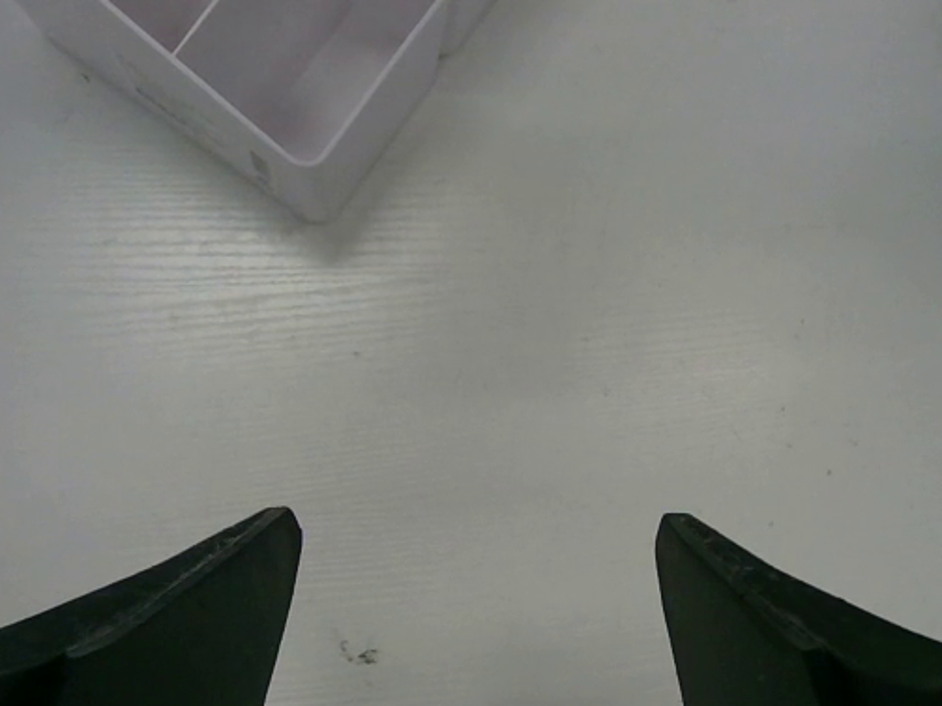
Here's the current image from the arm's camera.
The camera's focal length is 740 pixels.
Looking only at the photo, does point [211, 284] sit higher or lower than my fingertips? higher
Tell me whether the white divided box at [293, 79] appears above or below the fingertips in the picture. above
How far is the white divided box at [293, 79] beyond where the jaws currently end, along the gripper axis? ~22.9 centimetres
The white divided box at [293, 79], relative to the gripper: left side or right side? left
